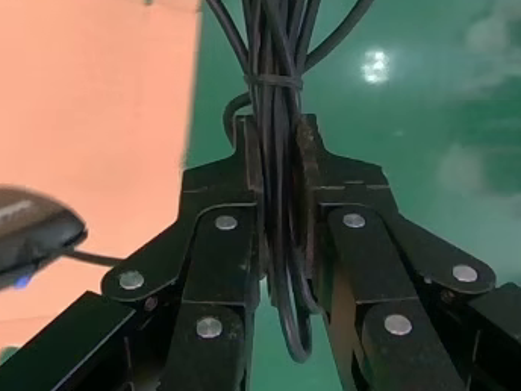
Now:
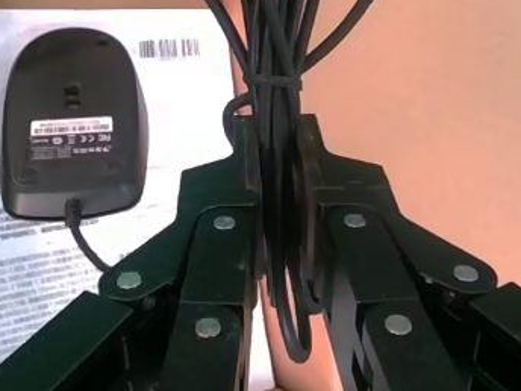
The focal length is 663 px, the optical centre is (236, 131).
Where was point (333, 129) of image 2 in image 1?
out of view
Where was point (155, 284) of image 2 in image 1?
on the gripper
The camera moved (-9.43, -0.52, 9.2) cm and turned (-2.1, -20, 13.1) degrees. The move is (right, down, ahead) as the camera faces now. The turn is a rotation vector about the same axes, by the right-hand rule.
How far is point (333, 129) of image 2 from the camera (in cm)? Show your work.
In image 1: out of view, so can't triangulate
Estimated depth ≈ 34.6 cm
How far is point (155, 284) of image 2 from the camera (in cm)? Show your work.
In image 1: it moves with the camera, so can't triangulate
Estimated depth ≈ 10.1 cm
